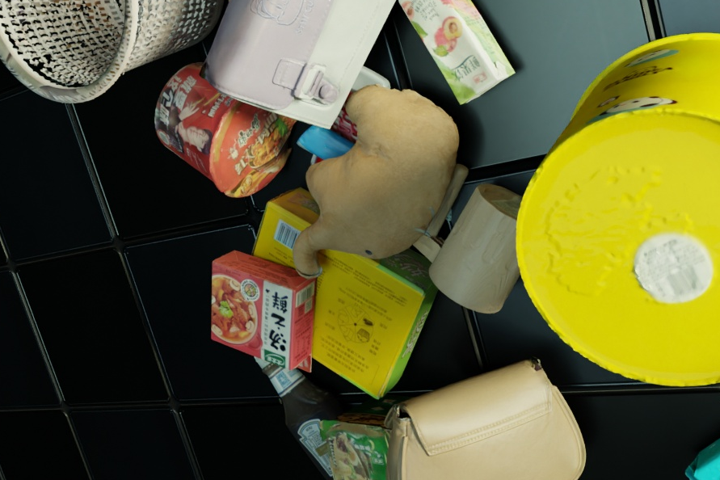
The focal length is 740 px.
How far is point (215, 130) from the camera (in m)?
0.773
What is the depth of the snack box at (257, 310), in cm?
83.8
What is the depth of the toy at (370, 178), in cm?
75.3
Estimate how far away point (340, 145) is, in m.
0.791
